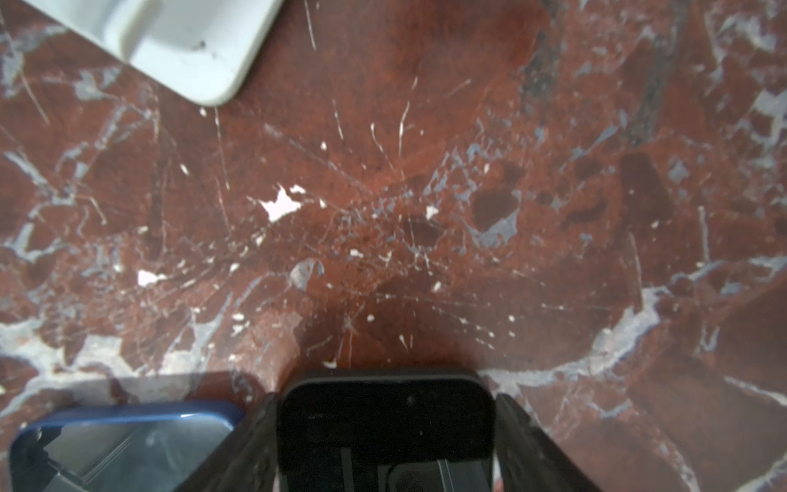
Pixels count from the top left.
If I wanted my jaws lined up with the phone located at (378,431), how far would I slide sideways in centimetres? 0.3 left
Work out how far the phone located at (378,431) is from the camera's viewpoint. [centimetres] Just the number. 9.0
